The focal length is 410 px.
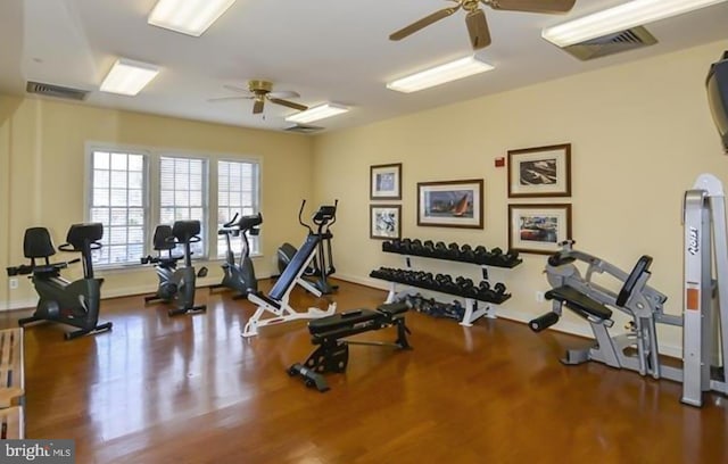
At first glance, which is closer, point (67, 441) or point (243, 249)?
point (67, 441)

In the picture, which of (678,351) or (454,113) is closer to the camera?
(678,351)

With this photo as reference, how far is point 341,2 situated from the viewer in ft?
9.11

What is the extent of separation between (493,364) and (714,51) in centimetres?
323

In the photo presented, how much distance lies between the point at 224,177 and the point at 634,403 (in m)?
6.40

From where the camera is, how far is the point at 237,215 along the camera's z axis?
6.57 meters

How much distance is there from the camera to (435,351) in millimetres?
3846

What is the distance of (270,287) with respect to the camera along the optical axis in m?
6.92

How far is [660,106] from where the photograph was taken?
3709mm

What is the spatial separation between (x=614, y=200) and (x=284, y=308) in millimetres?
3639

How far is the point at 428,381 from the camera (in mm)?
3191

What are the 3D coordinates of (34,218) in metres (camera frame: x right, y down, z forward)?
(-4.36, -0.17, 5.39)

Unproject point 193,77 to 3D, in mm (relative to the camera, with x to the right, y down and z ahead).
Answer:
(-1826, -1655, 4367)

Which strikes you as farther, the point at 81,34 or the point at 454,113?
the point at 454,113

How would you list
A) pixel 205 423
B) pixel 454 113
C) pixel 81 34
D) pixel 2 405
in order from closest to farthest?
pixel 2 405 → pixel 205 423 → pixel 81 34 → pixel 454 113

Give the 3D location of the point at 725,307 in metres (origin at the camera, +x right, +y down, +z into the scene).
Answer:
(2.57, 0.54, 2.90)

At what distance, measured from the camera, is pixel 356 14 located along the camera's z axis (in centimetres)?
294

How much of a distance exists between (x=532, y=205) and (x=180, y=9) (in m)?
3.88

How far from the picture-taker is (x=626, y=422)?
258cm

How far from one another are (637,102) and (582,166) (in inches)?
28.9

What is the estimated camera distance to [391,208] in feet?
21.3

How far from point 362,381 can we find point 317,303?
2.74 m

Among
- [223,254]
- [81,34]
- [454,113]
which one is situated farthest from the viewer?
[223,254]
